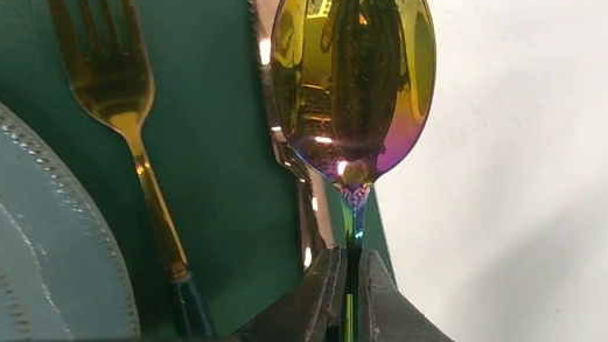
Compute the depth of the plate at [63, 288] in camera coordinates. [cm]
About 12.9 cm

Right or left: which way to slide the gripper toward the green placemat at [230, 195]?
Left

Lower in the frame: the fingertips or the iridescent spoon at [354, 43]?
The fingertips

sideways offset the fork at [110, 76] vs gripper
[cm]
7.8 cm to the left

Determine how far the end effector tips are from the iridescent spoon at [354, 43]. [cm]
About 6.7 cm

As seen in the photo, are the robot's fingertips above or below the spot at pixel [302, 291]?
Above

